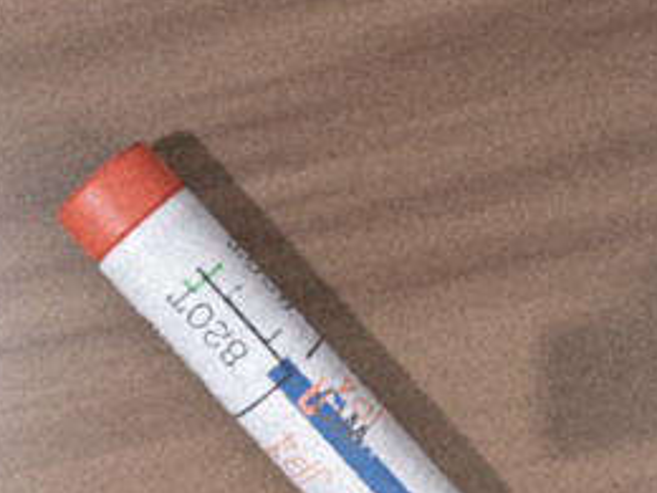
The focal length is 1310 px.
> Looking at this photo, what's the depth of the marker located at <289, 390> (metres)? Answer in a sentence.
The distance from the camera to the marker located at <289, 390> is 0.194 metres.
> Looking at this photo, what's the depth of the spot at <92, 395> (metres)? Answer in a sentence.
The distance from the camera to the spot at <92, 395> is 0.211 metres.
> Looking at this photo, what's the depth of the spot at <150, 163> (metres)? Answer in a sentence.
The distance from the camera to the spot at <150, 163> is 0.196 metres.
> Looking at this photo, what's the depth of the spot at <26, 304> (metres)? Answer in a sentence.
The distance from the camera to the spot at <26, 304> is 0.210 metres.
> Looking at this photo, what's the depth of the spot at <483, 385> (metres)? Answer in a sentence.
The distance from the camera to the spot at <483, 385> is 0.213 metres.
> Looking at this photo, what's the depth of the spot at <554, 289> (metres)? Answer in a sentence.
The distance from the camera to the spot at <554, 289> is 0.213 metres.
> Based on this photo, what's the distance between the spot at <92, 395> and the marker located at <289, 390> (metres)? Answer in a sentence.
The estimated distance from the marker located at <289, 390> to the spot at <92, 395> is 0.037 metres.
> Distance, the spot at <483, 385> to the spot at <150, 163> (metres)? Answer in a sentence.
In the real scene, the spot at <483, 385> and the spot at <150, 163> are separated by 0.065 metres, point to point.
